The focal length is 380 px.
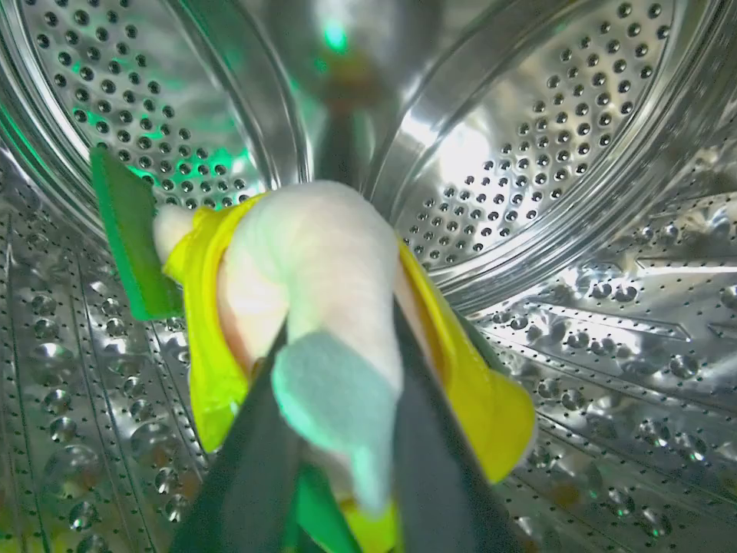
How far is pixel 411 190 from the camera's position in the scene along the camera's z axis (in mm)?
338

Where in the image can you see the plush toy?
[318, 253]

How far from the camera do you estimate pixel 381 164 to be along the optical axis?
0.32m

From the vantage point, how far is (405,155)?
322 millimetres

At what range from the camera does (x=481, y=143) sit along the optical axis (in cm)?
30.7
